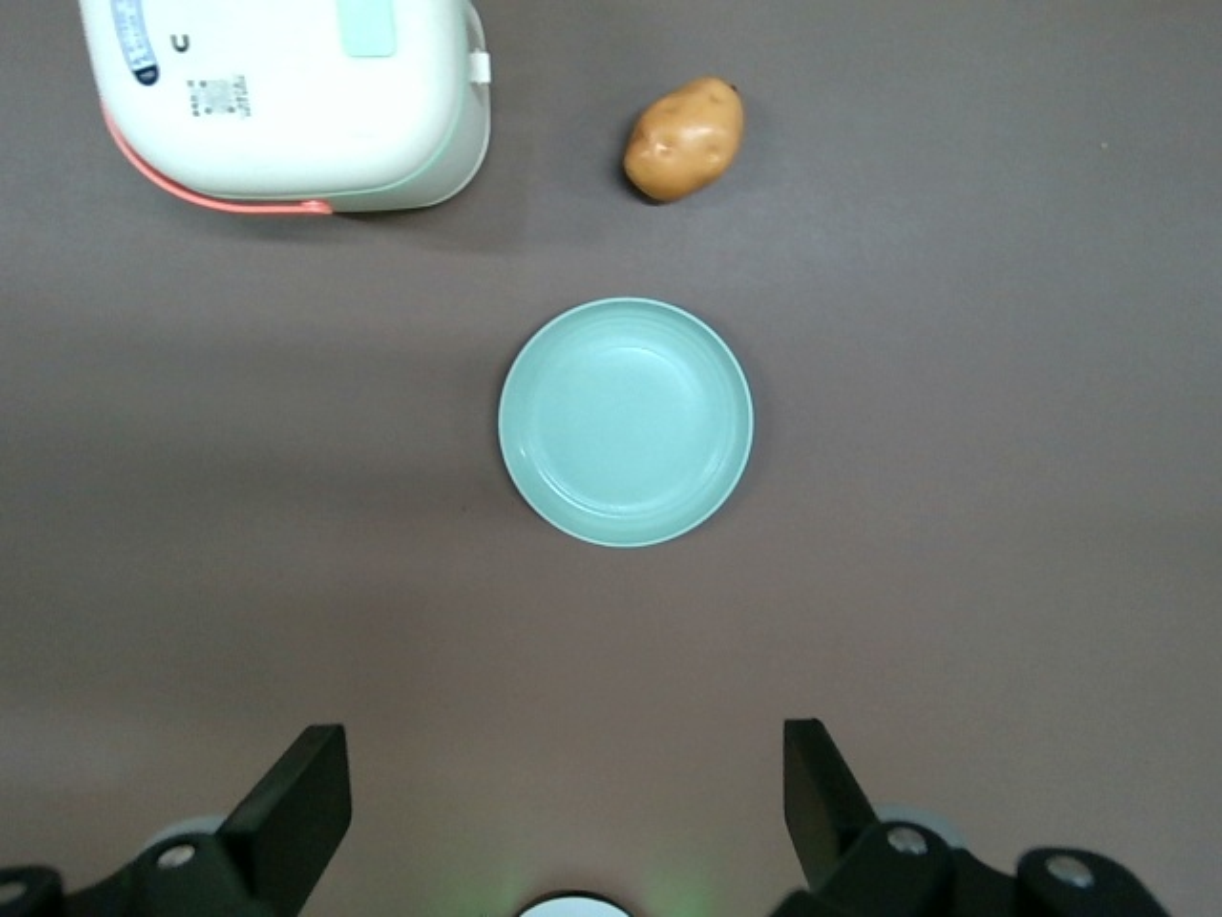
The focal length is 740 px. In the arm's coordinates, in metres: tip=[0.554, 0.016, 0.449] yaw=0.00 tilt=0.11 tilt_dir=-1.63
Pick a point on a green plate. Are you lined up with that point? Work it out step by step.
Green plate: pixel (627, 419)
Spot straight below the gripper: (612, 392)
Offset right in the image ≈ 0.011 m
Offset up in the image ≈ -0.021 m
Image right, in the arm's axes = (cos(yaw), sin(yaw)) = (cos(0.00), sin(0.00)) = (1.000, 0.000)
Image up, in the arm's axes = (-sin(yaw), cos(yaw)) = (0.000, 1.000)
Move = offset right × image right + offset up × image up = 0.011 × (1.000, 0.000) + (-0.021) × (0.000, 1.000) = (0.011, -0.021) m
New position = tip + move = (0.554, 0.016) + (0.011, -0.021) = (0.565, -0.005) m
Length of the move = √(0.011² + (-0.021)²) = 0.024 m
Lined up (within 0.02 m)? 0.024 ≥ 0.02, so no
